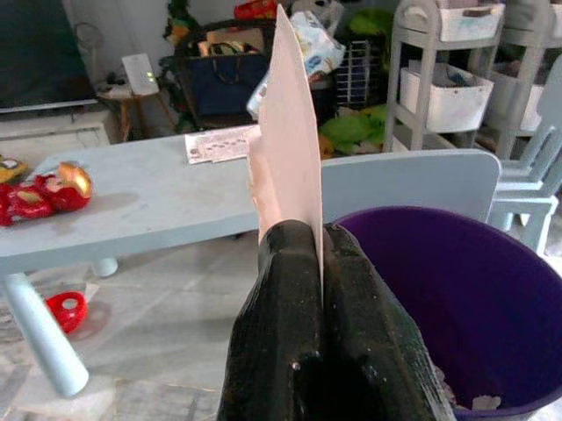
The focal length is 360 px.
what is distance of the spot at pixel column 232, row 204 to the camera
Report lengths in cm. Format: JSON
Answer:
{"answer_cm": 76.3}
camera distance: the spot at pixel column 511, row 78 less than the spot at pixel column 67, row 353? Format: JSON
Answer:
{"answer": false}
What's the camera's distance to the spot at pixel column 255, row 149? Report lengths in cm. Format: JSON
Answer:
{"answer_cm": 14.8}
Give me the range from the camera to the spot at pixel column 172, row 335. Report lengths in cm. Format: JSON
Answer:
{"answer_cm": 103.9}
Is the spot at pixel column 28, row 310 nearer than 110 cm to the camera or not? Format: JSON
Answer:
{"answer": true}
